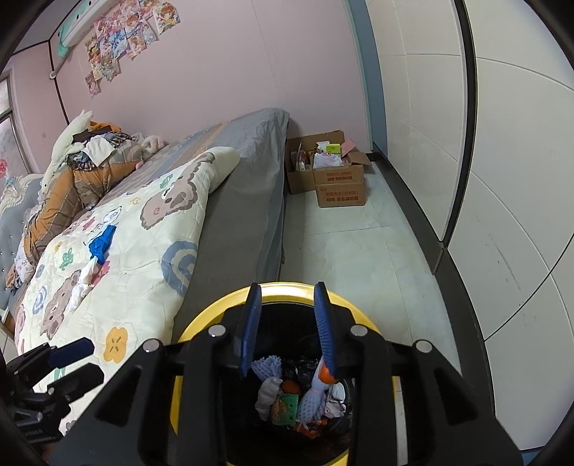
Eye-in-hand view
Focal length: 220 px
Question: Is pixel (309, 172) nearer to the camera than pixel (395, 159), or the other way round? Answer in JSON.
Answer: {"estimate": "pixel (395, 159)"}

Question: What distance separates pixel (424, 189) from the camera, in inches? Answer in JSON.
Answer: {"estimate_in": 30.6}

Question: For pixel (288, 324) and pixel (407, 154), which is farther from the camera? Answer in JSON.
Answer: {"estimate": "pixel (407, 154)"}

